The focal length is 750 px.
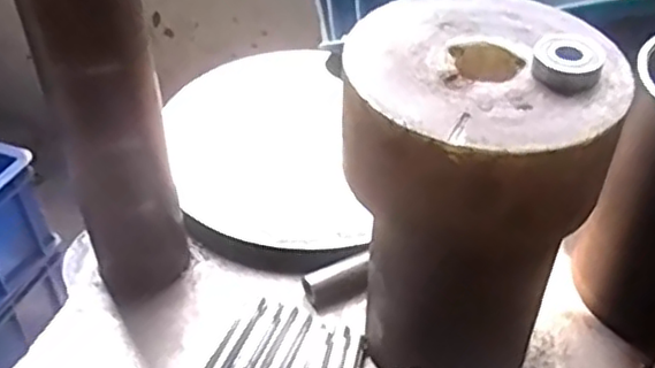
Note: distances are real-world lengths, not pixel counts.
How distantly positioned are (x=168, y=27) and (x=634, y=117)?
0.832m

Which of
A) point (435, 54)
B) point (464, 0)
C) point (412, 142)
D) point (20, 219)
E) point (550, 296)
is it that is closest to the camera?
point (412, 142)

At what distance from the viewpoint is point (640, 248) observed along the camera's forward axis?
49.3cm

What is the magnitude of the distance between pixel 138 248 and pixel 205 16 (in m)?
0.668

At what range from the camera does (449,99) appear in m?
0.357

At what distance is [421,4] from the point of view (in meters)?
0.424

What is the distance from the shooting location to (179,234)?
1.772 feet

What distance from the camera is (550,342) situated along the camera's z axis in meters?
0.511

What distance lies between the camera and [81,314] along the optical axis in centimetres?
53.0

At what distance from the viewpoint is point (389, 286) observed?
44.1 cm

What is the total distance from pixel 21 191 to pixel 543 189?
70.9cm

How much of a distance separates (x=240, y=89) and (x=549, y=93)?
40.7 centimetres

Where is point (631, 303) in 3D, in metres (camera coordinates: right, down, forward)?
(0.214, 0.084, 0.506)

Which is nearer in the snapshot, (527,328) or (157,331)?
(527,328)

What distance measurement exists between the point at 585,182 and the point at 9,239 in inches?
29.40

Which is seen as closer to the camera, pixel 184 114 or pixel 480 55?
pixel 480 55

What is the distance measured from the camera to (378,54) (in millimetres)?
385

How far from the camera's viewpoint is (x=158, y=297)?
1.804ft

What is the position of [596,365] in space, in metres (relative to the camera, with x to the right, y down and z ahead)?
(0.187, 0.126, 0.498)

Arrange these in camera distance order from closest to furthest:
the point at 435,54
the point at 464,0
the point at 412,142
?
1. the point at 412,142
2. the point at 435,54
3. the point at 464,0

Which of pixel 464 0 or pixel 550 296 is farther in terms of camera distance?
pixel 550 296

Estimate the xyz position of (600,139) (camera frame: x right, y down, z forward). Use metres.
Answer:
(0.127, -0.021, 0.339)

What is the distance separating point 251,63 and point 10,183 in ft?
1.123
